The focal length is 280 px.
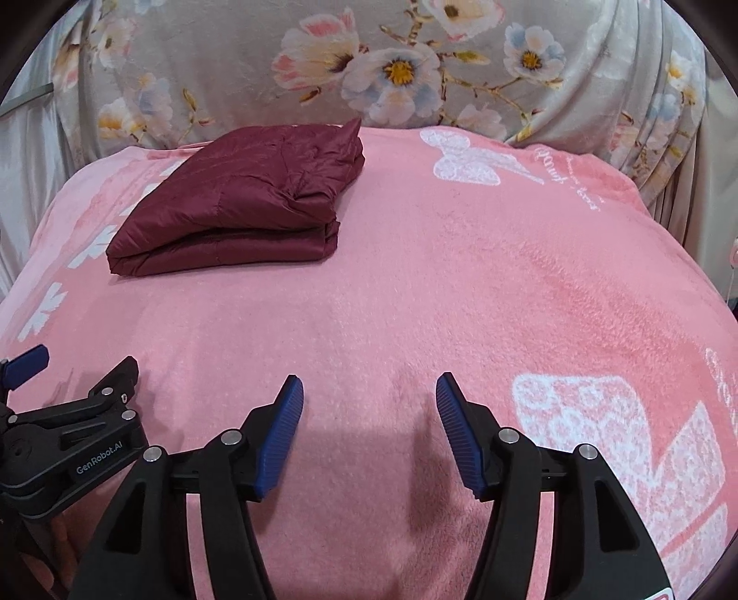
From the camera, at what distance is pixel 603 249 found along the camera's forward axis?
0.842 ft

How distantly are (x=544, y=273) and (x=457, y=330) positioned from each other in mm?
117

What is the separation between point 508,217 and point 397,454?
0.29 m

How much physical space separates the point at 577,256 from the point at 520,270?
96mm

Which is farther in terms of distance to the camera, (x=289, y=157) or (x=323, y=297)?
(x=289, y=157)

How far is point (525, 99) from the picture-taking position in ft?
1.46

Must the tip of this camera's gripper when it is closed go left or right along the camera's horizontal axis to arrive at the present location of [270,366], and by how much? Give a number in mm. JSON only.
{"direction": "left", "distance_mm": 58}

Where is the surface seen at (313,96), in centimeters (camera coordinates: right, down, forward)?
(-12.0, -44.8, 46.9)

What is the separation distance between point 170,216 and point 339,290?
0.513ft

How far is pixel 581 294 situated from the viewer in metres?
0.20

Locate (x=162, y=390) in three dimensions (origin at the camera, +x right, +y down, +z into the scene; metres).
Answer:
(-0.126, 0.049, 0.134)

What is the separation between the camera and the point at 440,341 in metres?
0.16

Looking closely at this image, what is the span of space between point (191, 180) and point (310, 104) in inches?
16.36

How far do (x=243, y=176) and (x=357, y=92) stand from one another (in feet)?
1.48

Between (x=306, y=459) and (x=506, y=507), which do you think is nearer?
(x=506, y=507)

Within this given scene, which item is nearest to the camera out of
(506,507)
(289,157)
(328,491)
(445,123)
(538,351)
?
(506,507)

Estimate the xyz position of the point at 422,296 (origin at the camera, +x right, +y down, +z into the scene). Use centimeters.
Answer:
(3.5, -0.9, 19.4)

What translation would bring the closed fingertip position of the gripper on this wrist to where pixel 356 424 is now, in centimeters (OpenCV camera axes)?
(-0.8, 1.8, -0.1)

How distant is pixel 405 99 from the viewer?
1.599 feet

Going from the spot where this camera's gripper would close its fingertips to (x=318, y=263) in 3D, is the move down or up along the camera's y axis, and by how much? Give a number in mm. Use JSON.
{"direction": "up", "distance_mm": 73}

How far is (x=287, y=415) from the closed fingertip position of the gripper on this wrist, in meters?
0.05

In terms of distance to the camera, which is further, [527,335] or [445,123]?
[445,123]

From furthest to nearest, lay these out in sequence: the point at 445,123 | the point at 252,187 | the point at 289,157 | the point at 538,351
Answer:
the point at 445,123 → the point at 289,157 → the point at 252,187 → the point at 538,351

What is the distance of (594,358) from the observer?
0.15 m

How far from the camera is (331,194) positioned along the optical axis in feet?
0.64

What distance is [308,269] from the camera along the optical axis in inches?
8.49

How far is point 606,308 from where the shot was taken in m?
0.18
